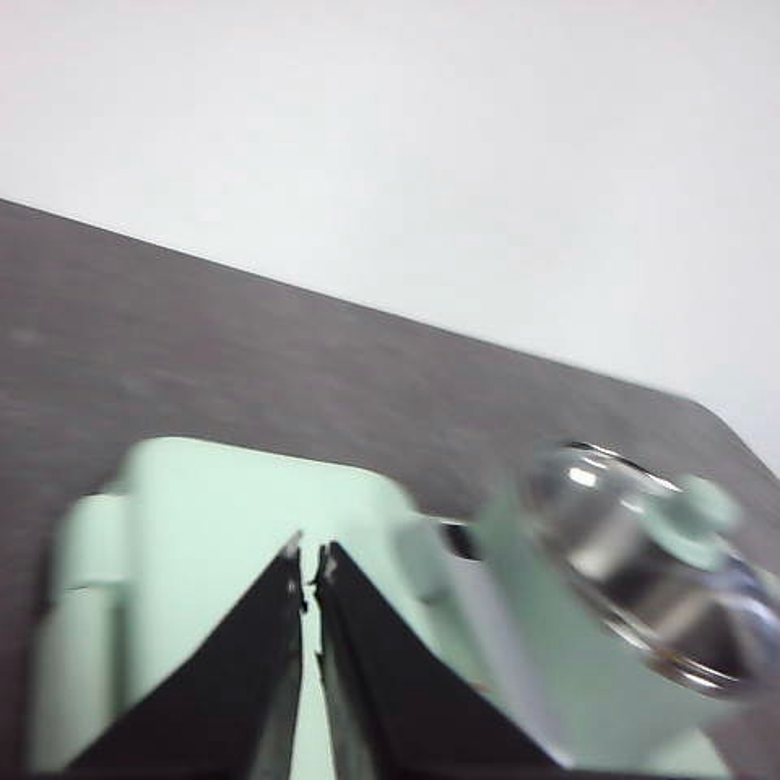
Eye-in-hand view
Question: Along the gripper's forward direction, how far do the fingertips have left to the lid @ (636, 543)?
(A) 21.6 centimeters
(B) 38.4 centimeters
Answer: A

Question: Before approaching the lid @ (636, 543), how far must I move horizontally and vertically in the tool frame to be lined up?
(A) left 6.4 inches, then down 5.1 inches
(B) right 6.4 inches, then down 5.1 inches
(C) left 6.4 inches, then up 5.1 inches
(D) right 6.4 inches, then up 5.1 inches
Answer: B

